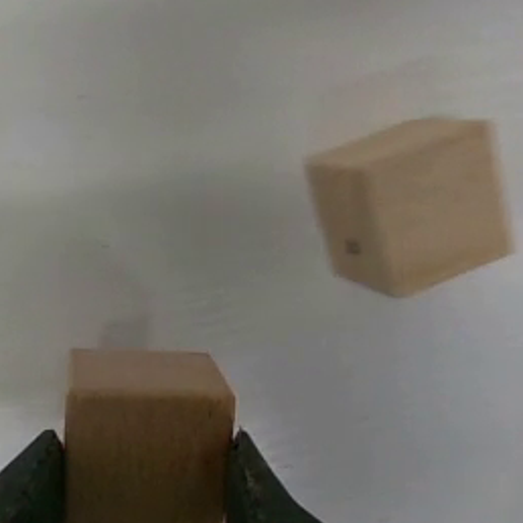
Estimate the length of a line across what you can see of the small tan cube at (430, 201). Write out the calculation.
True span ~ 3.8 cm
Opposite edges: (324, 231), (500, 183)
Span in pixels = sqrt((500 - 324)**2 + (231 - 183)**2) = 182 px
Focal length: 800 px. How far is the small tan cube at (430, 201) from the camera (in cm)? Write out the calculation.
Depth = focal length * true span / span in pixels = 800 * 3.8 / 182 = 16.7 cm
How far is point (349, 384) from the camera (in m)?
0.20
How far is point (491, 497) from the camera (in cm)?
22.2
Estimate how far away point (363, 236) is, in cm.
16.8
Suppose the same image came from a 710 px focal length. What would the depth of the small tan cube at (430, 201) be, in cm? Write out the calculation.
Depth = focal length * true span / span in pixels = 710 * 3.8 / 182 = 14.8 cm
